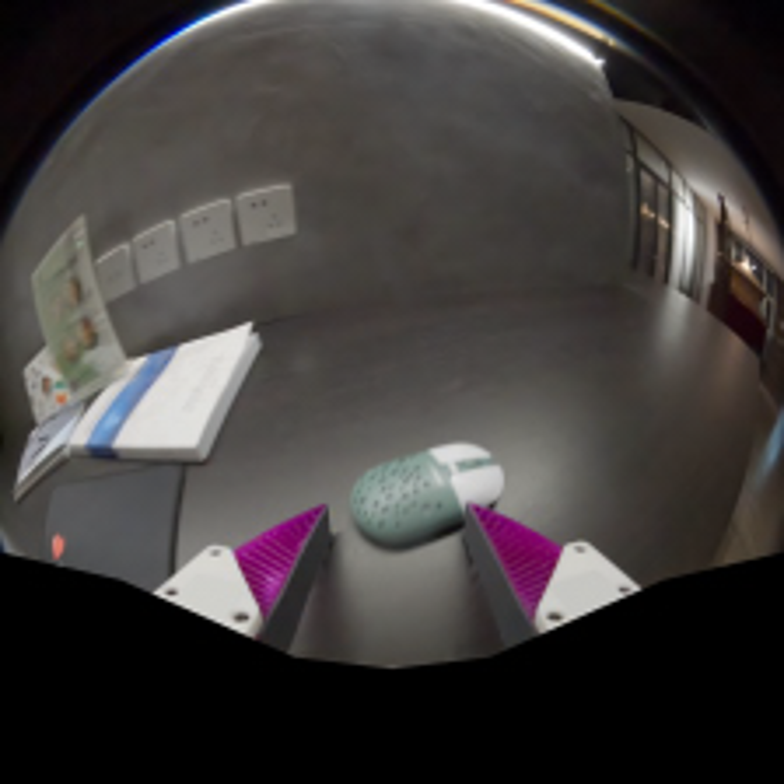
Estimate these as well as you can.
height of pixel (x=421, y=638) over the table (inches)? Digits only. 0.0
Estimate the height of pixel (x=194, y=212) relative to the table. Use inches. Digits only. 9.1
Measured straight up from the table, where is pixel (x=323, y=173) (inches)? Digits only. 9.7
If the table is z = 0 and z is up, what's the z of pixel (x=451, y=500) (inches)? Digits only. 0.9
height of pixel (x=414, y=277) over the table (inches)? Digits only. 1.7
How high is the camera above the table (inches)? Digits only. 7.5
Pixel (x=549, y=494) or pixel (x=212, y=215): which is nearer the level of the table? pixel (x=549, y=494)
